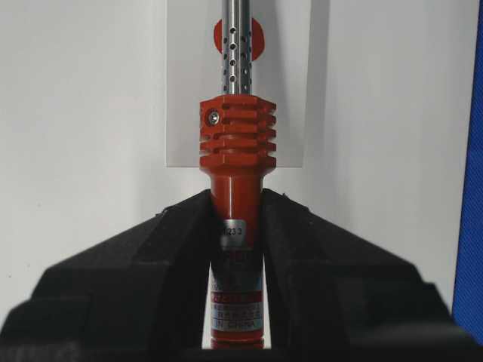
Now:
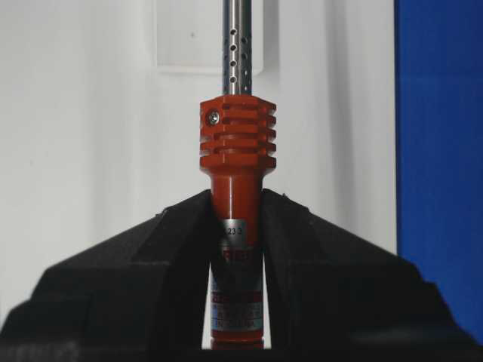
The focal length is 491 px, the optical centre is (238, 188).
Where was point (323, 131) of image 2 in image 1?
[371, 227]
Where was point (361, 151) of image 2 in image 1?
[416, 249]
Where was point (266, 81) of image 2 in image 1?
[303, 169]
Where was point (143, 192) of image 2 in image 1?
hidden
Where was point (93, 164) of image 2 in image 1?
hidden
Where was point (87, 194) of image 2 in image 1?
hidden
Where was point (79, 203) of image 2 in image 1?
hidden
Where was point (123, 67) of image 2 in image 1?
[123, 156]
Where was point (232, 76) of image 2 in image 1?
moved
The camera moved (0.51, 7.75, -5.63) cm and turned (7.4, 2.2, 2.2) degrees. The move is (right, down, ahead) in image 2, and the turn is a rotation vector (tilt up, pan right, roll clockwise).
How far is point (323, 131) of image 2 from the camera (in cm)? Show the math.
Match in image 1: (371, 227)
Lens distortion: small
Without the rotation = (371, 227) rotated by (-7.4, -2.2, -2.2) degrees = (356, 286)
Shift in y = 286 - 131 = 155 px
Pixels from centre = 286 - 188 = 98 px
Depth = (focal length * move down - pixels from centre * move ahead) / shift = (491 * 7.75 - 98 * (-5.63)) / 155 = (3805.25 - (-551.74)) / 155 = 4356.99 / 155 = 28.1 cm
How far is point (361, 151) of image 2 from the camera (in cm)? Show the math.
Match in image 1: (416, 249)
Lens distortion: small
Without the rotation = (416, 249) rotated by (-7.4, -2.2, -2.2) degrees = (402, 307)
Shift in y = 307 - 151 = 156 px
Pixels from centre = 307 - 188 = 119 px
Depth = (focal length * move down - pixels from centre * move ahead) / shift = (491 * 7.75 - 119 * (-5.63)) / 156 = (3805.25 - (-669.97)) / 156 = 4475.22 / 156 = 28.7 cm
